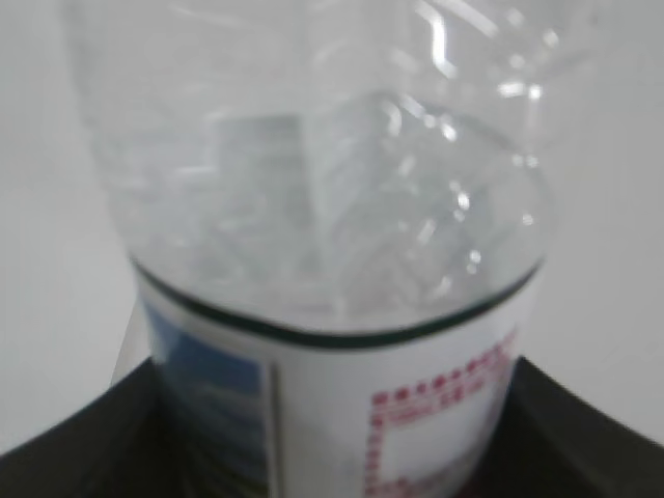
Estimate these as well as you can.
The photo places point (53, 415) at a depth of 0.402m.
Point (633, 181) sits 0.315m from the camera.
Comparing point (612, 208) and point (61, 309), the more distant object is point (61, 309).
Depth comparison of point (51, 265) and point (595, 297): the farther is point (51, 265).
